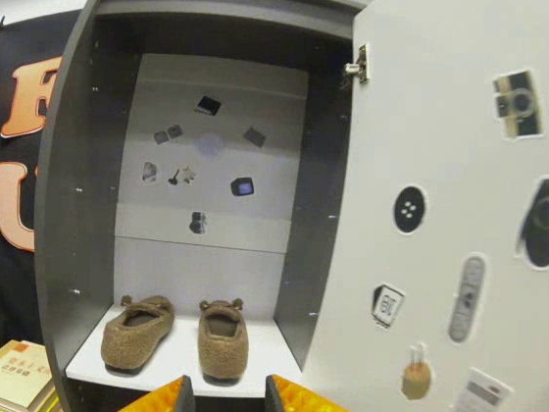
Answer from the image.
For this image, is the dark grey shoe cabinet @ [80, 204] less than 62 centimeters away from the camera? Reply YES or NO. YES.
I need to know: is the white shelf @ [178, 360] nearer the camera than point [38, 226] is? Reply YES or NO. NO.
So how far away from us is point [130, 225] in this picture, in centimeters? 54.6 centimeters.
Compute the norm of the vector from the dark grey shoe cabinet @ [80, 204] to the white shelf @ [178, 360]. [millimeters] 285 millimeters.
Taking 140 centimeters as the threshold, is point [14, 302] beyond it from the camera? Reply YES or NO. NO.
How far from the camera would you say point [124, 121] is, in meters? 0.519 meters.
